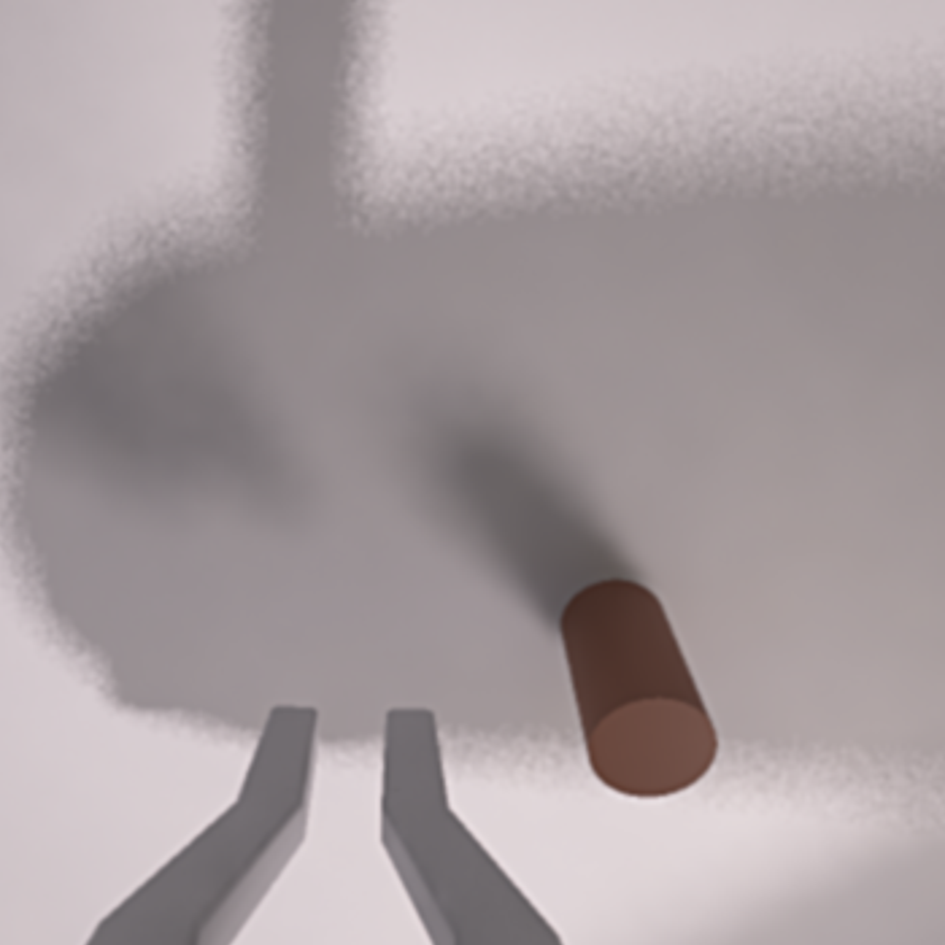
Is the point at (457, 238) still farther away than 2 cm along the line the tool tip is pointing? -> yes
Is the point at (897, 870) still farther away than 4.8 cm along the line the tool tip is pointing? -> no
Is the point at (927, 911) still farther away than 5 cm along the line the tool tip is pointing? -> no
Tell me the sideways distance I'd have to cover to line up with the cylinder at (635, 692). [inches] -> Around 1.8 in to the right.
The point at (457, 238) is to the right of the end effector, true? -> yes
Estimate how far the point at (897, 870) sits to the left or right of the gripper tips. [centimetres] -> Should be 11.8 cm to the right.
